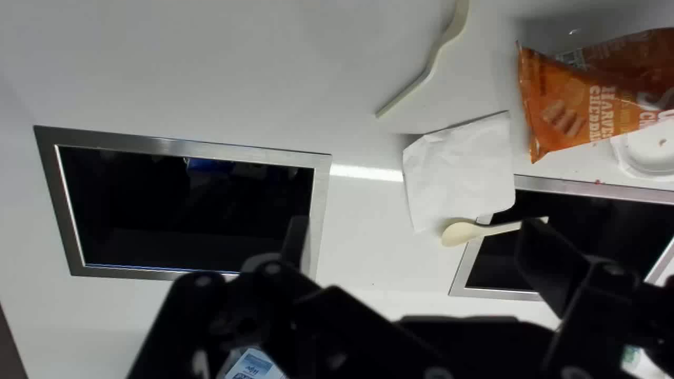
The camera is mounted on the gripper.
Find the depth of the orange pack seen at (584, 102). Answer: Roughly 12.9 in.
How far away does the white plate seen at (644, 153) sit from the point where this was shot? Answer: The camera is 17.0 in from the white plate seen at (644, 153).
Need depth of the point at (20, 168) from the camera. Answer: Somewhere near 15.7 in.
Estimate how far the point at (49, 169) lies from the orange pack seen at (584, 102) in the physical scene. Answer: About 20.3 in, straight-line.
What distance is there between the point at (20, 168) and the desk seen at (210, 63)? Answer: I get 9.2 in.
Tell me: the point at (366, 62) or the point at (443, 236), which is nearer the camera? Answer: The point at (366, 62), it seems.
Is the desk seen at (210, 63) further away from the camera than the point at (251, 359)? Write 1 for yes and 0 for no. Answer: 0
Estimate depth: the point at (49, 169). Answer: The point at (49, 169) sits about 15.8 in away.
